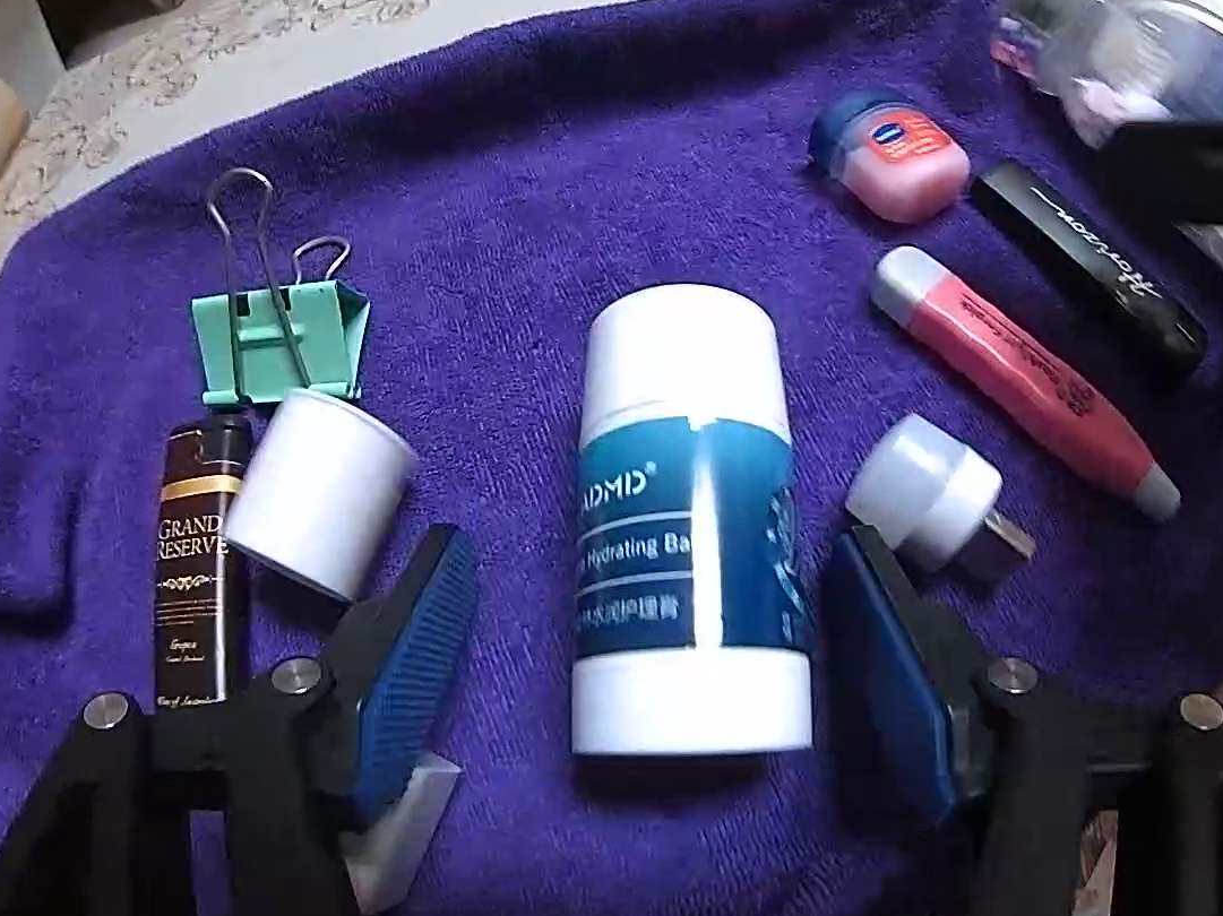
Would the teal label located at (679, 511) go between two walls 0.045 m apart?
yes
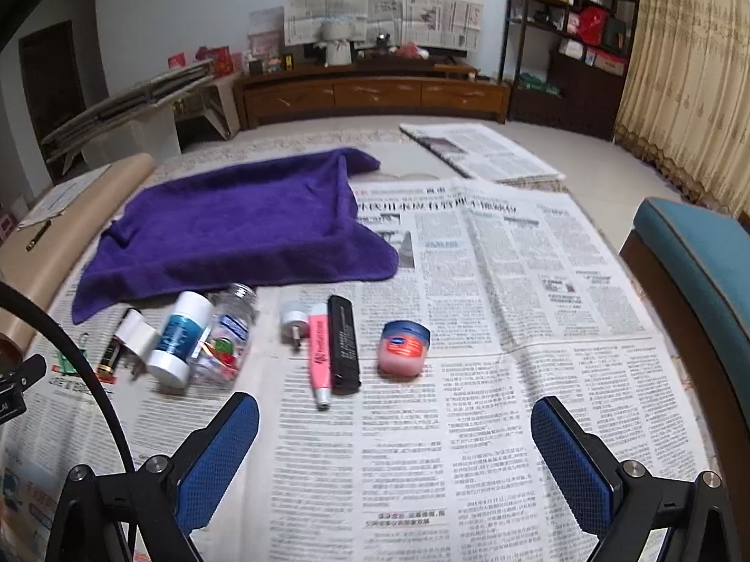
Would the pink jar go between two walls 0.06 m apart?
yes
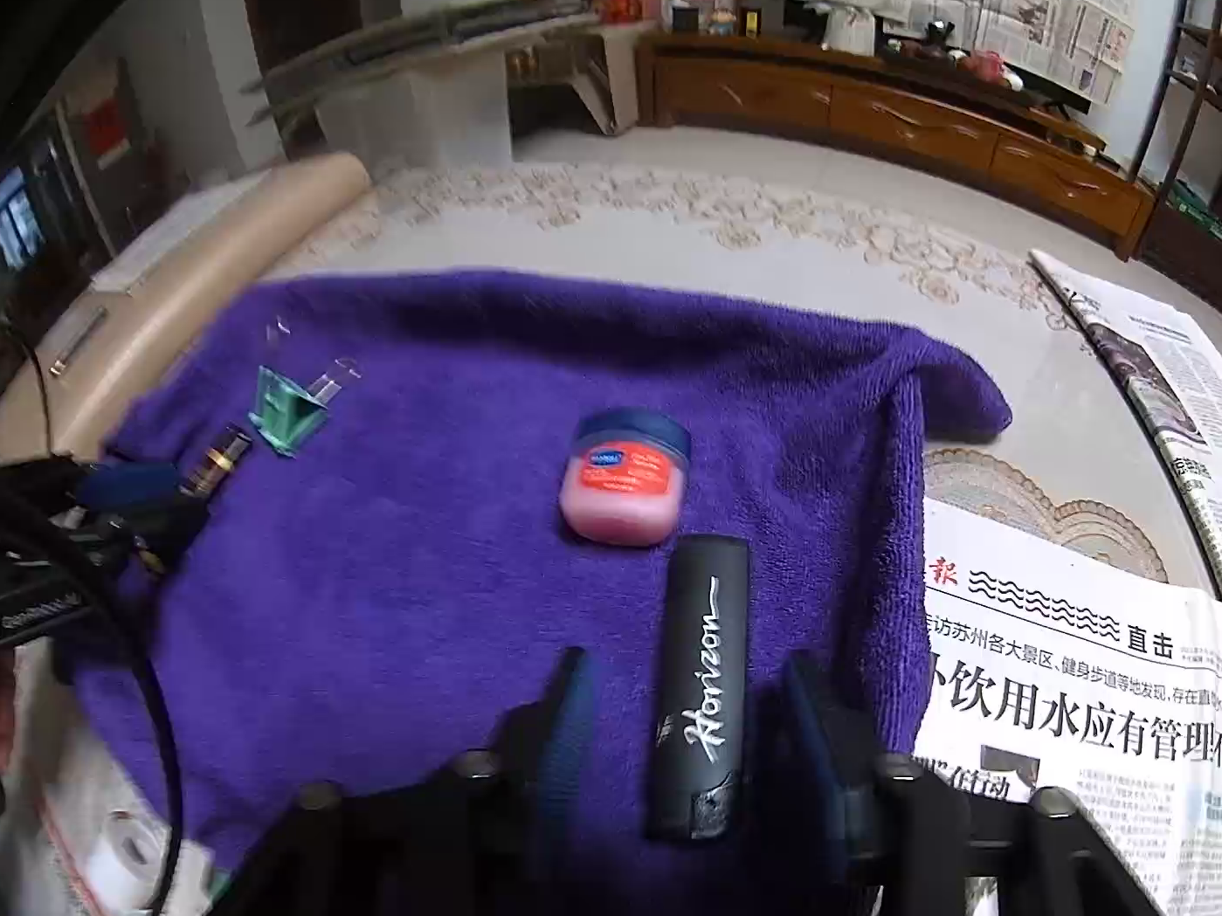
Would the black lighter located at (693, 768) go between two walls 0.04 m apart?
yes
